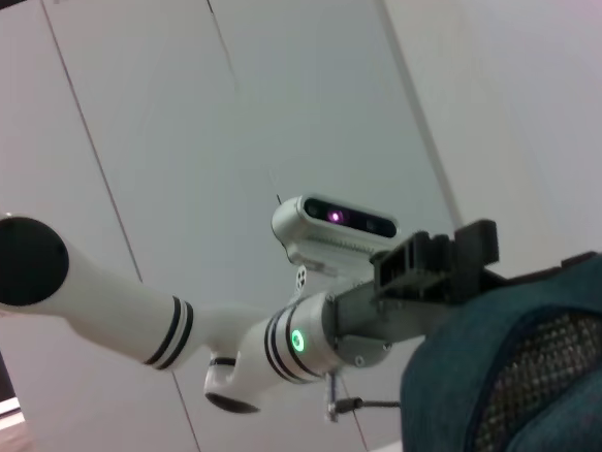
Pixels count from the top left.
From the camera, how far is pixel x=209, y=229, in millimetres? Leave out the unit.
1306
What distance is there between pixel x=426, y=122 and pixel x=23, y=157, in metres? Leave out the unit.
0.845
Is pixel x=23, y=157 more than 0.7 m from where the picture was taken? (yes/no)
yes
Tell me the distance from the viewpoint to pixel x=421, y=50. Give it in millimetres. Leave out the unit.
1219
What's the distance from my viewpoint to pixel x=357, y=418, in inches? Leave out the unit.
50.9
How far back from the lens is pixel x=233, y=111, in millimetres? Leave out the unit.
1330
